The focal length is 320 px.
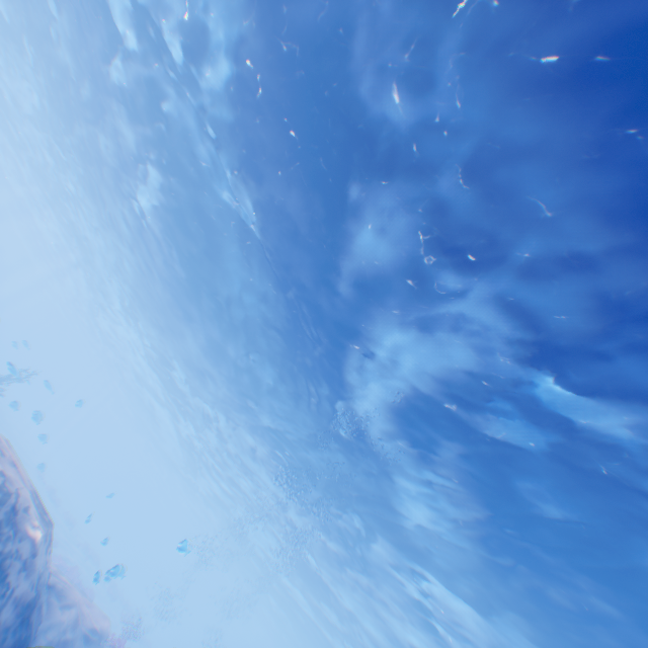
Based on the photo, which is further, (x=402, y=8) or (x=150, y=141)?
(x=150, y=141)

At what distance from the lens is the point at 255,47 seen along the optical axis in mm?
10180

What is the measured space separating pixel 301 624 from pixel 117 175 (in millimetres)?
49683

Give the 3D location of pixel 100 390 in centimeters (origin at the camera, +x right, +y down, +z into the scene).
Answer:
(-5491, 1631, 7969)

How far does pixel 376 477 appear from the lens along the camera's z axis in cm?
1546

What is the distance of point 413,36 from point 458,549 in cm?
1749

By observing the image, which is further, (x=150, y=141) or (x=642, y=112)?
(x=150, y=141)

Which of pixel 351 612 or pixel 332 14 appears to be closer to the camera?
pixel 332 14

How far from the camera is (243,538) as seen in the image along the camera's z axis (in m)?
40.3

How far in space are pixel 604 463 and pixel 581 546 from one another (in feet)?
11.2

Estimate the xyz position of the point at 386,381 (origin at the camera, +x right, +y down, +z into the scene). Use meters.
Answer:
(2.38, 2.18, 12.36)

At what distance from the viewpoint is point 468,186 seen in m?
7.81

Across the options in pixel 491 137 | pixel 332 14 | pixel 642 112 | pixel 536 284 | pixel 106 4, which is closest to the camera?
pixel 642 112

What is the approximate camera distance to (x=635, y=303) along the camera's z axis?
6641mm

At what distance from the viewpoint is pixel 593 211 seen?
649cm

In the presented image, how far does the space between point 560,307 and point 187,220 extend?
17.0 metres

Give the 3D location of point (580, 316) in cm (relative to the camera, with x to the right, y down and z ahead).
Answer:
(583, -17, 736)

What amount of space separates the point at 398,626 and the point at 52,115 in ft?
143

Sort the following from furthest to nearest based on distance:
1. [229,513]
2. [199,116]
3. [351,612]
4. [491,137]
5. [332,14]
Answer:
[229,513] → [351,612] → [199,116] → [332,14] → [491,137]

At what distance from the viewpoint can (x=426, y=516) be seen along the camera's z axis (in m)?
14.1

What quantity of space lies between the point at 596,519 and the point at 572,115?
1028 centimetres

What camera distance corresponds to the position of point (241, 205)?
13.8 metres

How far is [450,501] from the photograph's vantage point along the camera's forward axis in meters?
12.7
